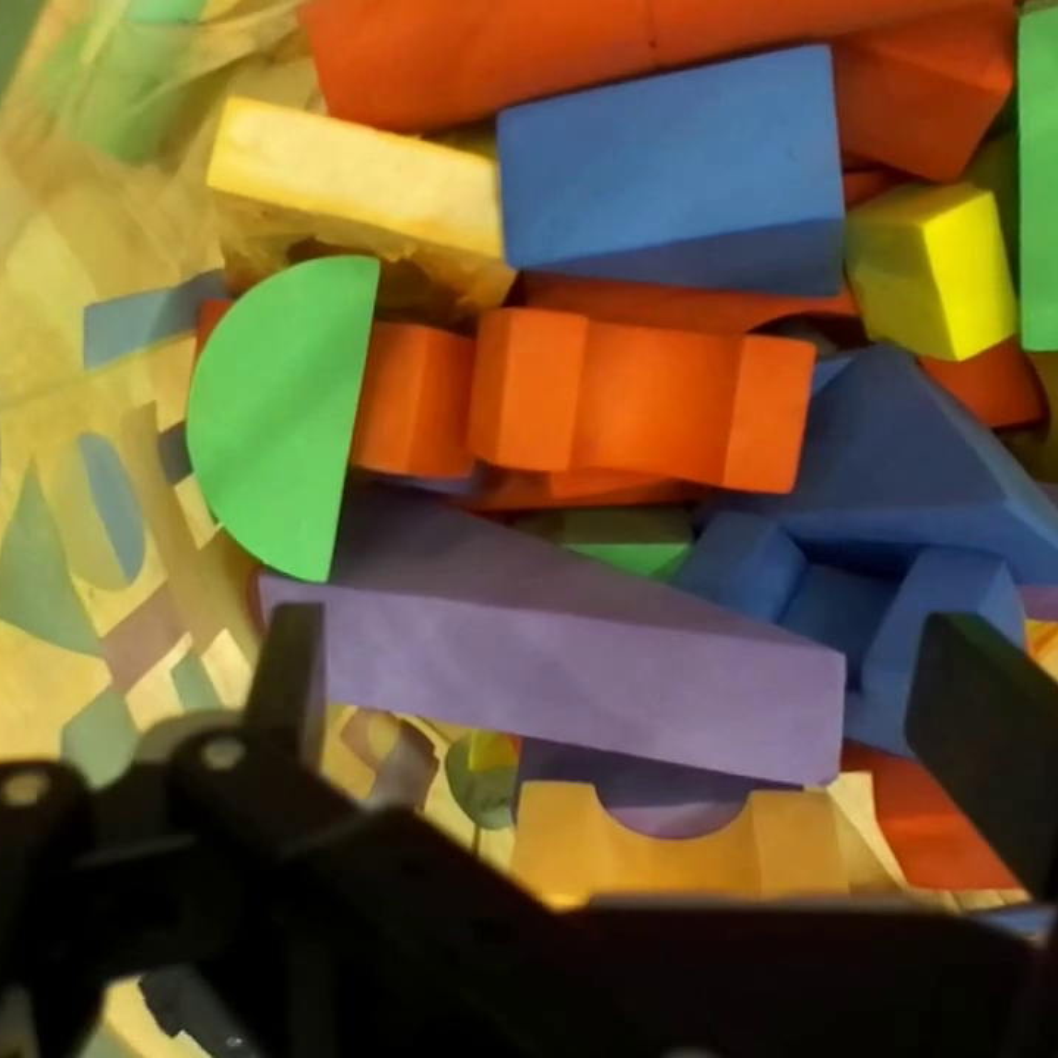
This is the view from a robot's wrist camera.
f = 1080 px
Input: Which direction, right or left, would the long purple block at pixel (x=573, y=682) need to go to end up on the other side of the green half-round at pixel (x=287, y=418) as seen by the camera?
Output: left
Input: If the long purple block at pixel (x=573, y=682) is dragged toward the green half-round at pixel (x=287, y=418), which side of the long purple block at pixel (x=573, y=682) trails, right or left?
Output: right
Input: If fog creeps into the image from the bottom edge, which of the green half-round at pixel (x=287, y=418) or the long purple block at pixel (x=573, y=682) is swallowed first?
Output: the long purple block
